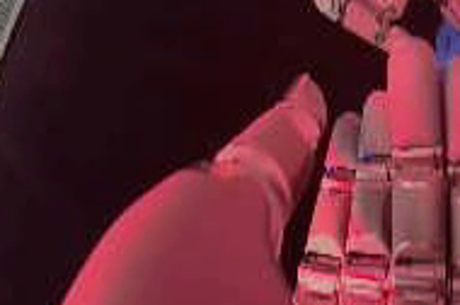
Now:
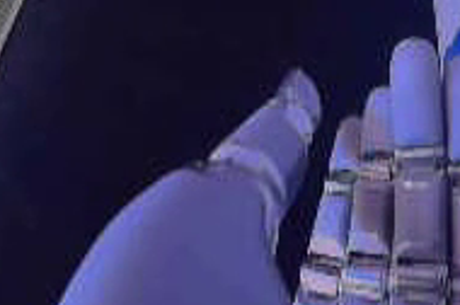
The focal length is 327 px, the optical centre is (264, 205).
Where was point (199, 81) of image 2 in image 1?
[211, 61]
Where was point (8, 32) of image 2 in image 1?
[17, 15]
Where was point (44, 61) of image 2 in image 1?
[55, 43]
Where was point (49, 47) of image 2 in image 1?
[59, 29]
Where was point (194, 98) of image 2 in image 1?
[206, 77]
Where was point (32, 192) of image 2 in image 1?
[44, 172]
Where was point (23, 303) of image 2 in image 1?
[34, 282]
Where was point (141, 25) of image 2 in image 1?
[152, 6]
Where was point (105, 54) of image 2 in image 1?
[116, 35]
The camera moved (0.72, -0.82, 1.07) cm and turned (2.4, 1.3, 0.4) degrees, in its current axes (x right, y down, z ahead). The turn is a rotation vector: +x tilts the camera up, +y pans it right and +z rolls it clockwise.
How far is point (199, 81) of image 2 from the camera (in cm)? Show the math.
Match in image 1: (211, 61)
Lens distortion: too large to triangulate
Depth ≈ 76.7 cm
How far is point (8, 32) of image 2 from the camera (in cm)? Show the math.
Match in image 1: (17, 15)
Lens distortion: too large to triangulate
Depth ≈ 115.8 cm
